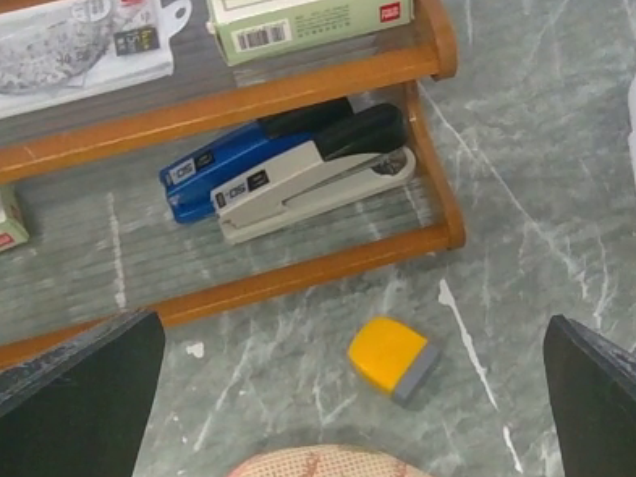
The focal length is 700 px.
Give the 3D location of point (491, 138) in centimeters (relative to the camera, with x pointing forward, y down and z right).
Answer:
(55.2, -8.0, 14.0)

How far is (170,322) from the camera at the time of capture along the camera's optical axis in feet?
1.589

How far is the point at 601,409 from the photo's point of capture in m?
0.106

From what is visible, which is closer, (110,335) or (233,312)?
(110,335)

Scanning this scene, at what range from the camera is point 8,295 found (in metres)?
0.529

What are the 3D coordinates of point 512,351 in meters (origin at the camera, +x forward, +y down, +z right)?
(0.461, 0.077, 0.132)

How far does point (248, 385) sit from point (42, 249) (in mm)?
197

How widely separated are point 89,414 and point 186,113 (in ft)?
0.960

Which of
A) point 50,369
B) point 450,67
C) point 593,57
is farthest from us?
point 593,57

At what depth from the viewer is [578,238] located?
499 millimetres

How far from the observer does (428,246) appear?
1.594 feet

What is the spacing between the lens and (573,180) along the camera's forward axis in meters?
0.524

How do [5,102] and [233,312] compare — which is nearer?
[5,102]

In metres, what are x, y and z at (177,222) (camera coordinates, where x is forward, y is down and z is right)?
(0.543, -0.012, -0.105)

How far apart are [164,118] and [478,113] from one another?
28.1 centimetres

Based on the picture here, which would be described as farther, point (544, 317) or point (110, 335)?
point (544, 317)

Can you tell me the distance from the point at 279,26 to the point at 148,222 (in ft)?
0.708

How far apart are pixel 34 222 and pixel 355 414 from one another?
0.961ft

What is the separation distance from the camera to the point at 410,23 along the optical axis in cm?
41.0

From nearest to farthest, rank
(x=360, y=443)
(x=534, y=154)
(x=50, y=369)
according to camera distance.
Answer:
(x=50, y=369), (x=360, y=443), (x=534, y=154)

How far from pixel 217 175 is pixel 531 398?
26.2cm

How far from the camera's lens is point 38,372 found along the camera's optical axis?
107 millimetres

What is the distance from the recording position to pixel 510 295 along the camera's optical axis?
48.2 cm
